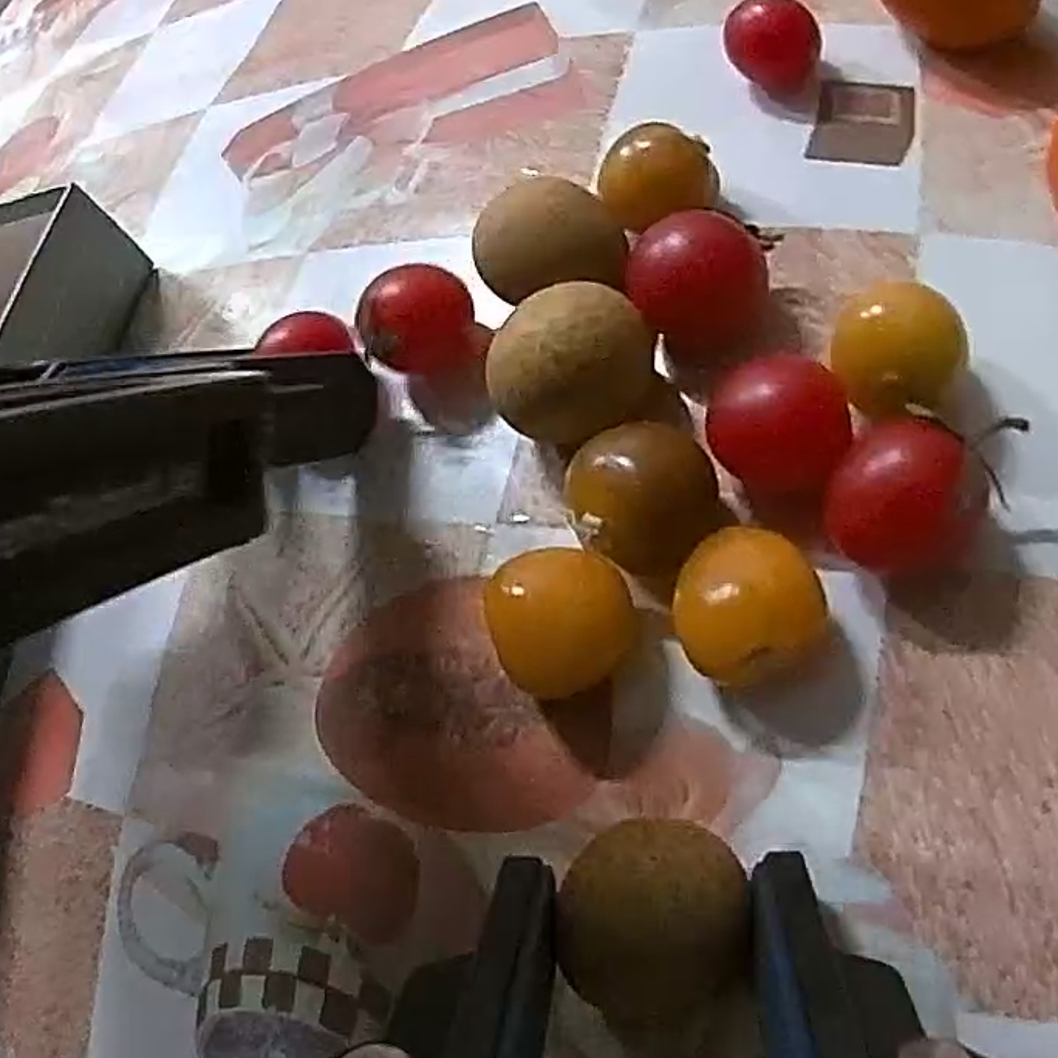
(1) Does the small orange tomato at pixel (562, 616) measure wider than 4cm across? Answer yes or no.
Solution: no
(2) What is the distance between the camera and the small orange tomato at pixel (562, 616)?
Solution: Its depth is about 12.9cm.
